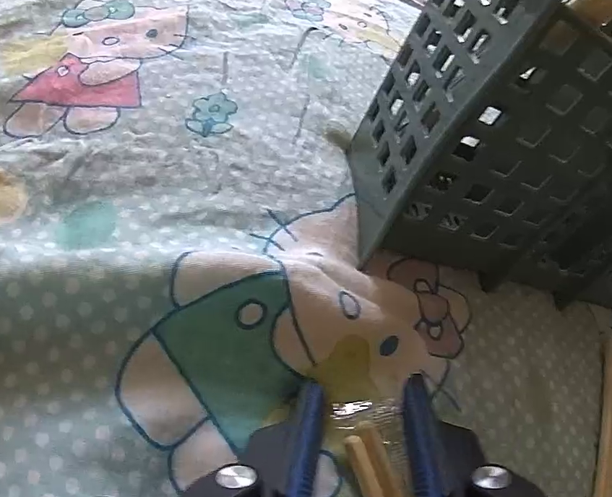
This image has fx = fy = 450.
Prompt: what depth is the spot at 274,480 at
Report lengths in centimetres.
Response: It's about 7.9 centimeters away.

Prompt: what depth is the spot at 46,352 at
Report lengths in centimetres.
Response: It's about 9.5 centimeters away.

Prompt: what depth is the spot at 132,493 at
Report lengths in centimetres.
Response: It's about 8.7 centimeters away.

Prompt: what depth is the spot at 395,251 at
Report lengths in centimetres.
Response: It's about 16.1 centimeters away.

